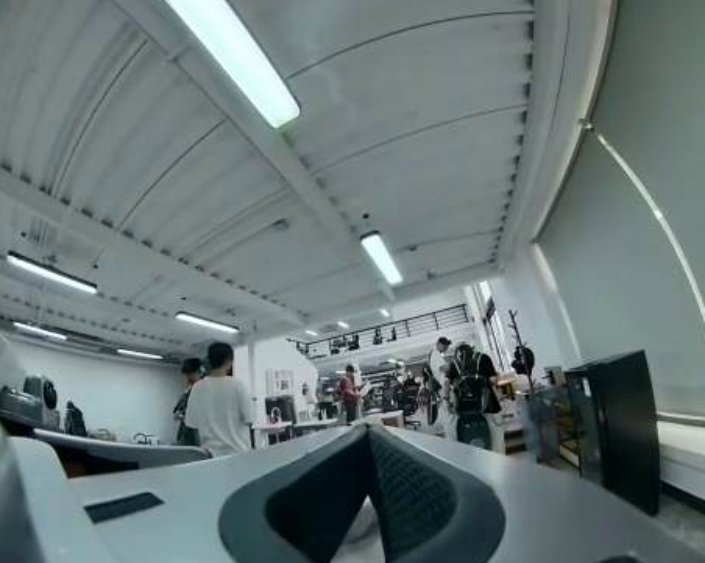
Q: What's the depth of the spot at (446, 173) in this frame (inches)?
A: 76.5 inches
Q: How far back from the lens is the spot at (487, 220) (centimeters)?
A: 260.6 centimeters
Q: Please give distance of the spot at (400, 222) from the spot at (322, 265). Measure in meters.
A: 1.129 meters
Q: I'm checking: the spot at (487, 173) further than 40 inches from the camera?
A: yes
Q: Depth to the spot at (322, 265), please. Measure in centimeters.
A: 302.2 centimeters
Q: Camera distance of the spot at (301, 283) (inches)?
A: 131.9 inches
